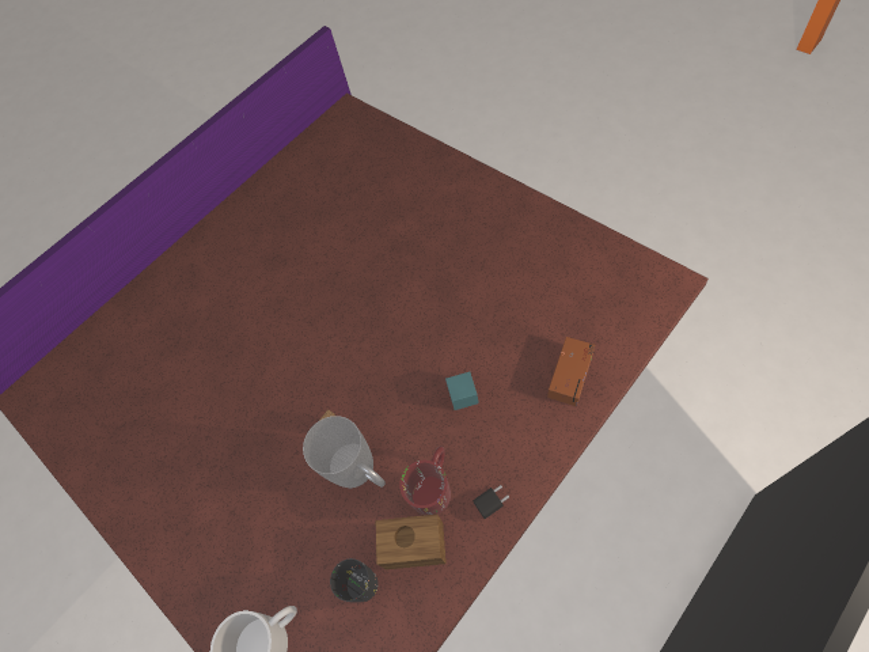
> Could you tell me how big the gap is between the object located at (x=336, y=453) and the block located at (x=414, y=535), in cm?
5.3
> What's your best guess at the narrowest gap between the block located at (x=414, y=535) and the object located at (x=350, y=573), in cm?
1.4
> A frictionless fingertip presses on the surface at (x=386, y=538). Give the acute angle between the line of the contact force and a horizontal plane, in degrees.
90
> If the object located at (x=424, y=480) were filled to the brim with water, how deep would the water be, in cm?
7.3
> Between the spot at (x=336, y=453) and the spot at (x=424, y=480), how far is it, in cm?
16.2
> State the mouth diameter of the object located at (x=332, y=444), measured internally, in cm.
8.9
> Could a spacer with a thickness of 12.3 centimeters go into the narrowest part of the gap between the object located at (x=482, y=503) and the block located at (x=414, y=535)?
no
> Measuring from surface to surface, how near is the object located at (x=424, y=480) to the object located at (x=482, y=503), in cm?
3.7
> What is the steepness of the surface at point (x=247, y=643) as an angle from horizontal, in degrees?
0
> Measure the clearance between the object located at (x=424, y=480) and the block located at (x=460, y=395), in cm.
7.9
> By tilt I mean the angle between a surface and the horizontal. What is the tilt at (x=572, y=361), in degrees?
0
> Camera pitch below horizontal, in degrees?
60
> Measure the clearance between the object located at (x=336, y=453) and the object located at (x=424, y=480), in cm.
2.8
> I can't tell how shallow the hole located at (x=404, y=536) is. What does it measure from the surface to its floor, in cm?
1.5
